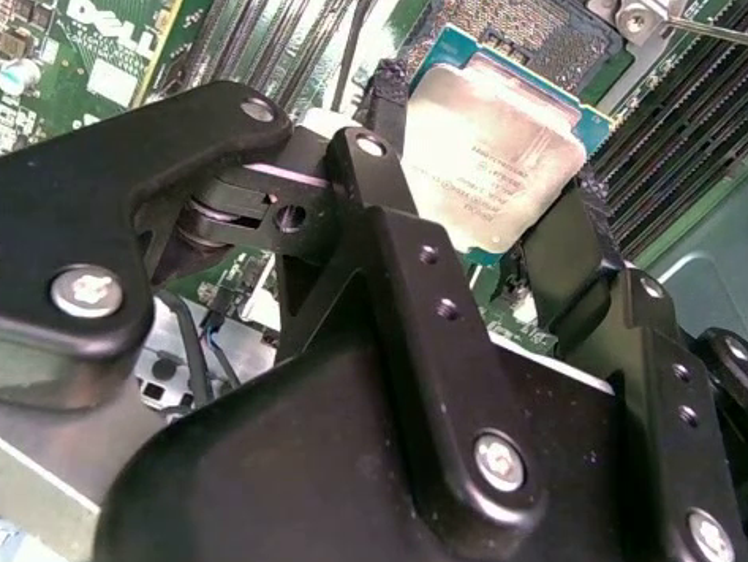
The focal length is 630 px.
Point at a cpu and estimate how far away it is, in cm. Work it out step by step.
Position in the image: (483, 184)
Endpoints: (407, 104), (555, 198)
Apparent span = √((555 − 407)² + (198 − 104)²) = 175 px
Actual span ≈ 4.2 cm
Depth = focal length × actual span ÷ apparent span = 630 × 4.2 ÷ 175 = 15.1 cm
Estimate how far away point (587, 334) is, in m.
0.12
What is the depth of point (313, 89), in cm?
18.9
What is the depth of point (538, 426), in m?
0.08
